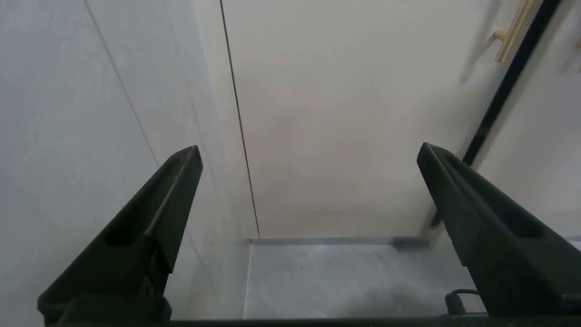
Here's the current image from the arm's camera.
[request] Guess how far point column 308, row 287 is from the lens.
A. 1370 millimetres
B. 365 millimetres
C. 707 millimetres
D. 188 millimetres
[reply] C
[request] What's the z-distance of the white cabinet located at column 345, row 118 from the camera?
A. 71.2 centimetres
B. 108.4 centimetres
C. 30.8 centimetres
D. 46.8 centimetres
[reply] D
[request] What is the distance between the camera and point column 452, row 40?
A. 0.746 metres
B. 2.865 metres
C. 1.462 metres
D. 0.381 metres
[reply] D
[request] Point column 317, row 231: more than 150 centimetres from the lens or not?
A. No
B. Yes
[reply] A
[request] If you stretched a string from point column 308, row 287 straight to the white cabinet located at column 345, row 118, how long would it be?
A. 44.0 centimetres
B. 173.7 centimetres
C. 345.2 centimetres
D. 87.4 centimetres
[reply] A
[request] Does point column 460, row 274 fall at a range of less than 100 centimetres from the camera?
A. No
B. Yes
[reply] B
